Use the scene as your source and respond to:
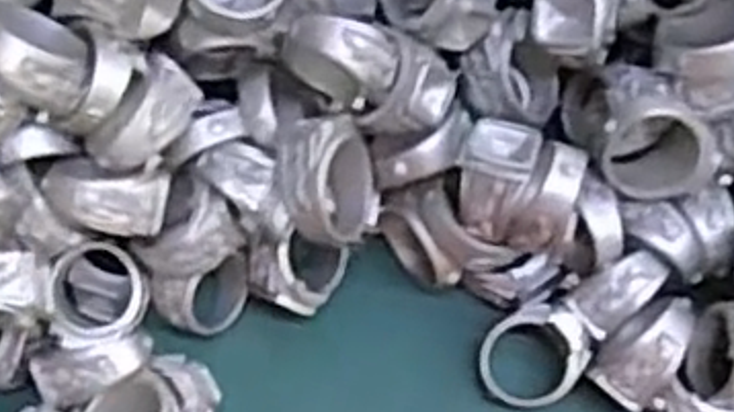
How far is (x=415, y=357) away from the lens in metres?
0.299

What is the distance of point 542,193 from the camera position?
269mm

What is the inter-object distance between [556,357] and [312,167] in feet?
0.251

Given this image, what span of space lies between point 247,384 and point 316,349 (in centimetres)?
1.9

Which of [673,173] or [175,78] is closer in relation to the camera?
[175,78]

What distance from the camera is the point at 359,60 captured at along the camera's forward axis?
26.4cm

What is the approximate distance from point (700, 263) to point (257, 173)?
105 mm

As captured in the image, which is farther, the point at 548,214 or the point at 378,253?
the point at 378,253

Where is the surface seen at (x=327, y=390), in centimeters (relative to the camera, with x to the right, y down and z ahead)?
(-0.9, 4.4, 29.5)

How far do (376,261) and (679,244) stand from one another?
70 mm

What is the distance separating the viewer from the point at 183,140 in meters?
0.269

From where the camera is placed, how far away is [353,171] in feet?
0.927

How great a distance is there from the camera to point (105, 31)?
10.25 inches

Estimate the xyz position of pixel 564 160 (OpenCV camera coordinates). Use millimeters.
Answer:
(42, -9, 272)

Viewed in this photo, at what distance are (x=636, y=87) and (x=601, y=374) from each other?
0.214 ft

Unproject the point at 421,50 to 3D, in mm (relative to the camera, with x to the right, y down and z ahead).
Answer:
(12, -34, 275)

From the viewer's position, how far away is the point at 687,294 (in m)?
0.298

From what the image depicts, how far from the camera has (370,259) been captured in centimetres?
30.5

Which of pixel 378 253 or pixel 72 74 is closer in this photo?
pixel 72 74

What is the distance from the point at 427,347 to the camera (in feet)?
0.983

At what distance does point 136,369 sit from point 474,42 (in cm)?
10.5
